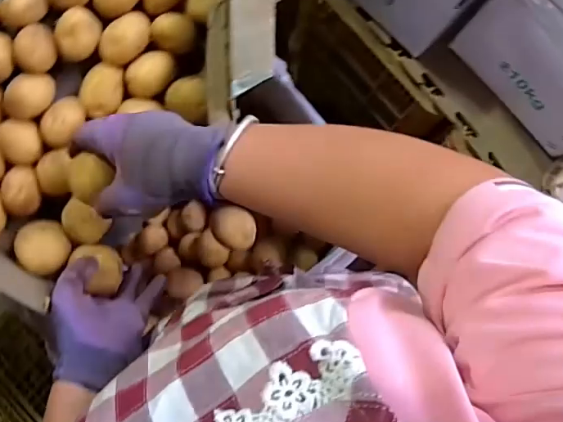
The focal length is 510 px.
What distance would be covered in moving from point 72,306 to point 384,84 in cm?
62.0

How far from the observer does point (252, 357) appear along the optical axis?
23.3 centimetres

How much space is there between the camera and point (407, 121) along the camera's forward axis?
86.0 cm

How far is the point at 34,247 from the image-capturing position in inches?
17.46

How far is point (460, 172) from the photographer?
0.278 m

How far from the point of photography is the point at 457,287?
24.1 cm

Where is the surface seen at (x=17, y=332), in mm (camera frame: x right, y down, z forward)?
(-577, 249, 960)

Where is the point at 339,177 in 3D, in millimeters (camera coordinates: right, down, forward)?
(35, -21, 305)

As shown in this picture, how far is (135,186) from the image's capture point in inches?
14.26

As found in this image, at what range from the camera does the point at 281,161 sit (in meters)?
0.320

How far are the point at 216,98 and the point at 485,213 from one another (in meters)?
0.260

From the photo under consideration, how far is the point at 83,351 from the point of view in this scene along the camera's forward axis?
375mm

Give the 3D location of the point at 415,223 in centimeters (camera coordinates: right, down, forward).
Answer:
(7.7, 0.7, 28.7)

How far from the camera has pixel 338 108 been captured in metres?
1.098
